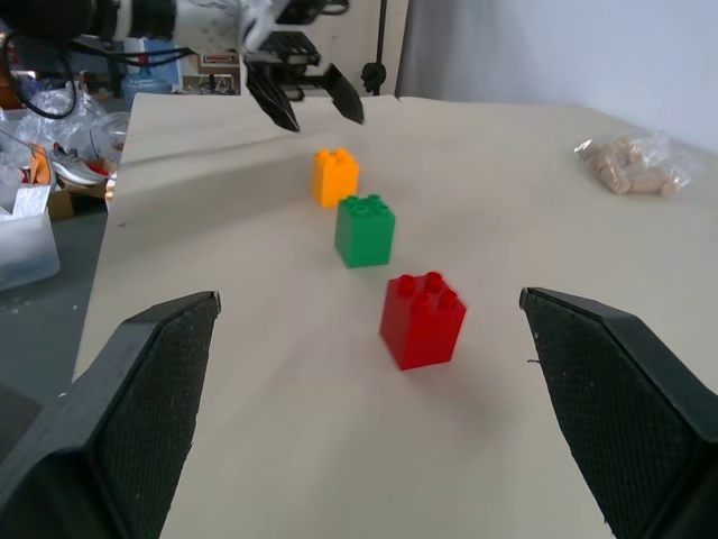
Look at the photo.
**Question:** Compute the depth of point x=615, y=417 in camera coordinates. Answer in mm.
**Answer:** The depth is 70 mm.

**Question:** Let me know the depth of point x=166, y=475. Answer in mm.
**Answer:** Its depth is about 71 mm.

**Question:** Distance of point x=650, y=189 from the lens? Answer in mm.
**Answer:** It's 488 mm away.

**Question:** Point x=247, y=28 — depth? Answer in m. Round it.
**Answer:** Looks like 0.39 m.

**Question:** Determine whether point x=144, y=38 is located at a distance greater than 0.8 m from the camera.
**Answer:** No

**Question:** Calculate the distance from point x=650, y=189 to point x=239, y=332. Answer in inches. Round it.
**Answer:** approx 19 in

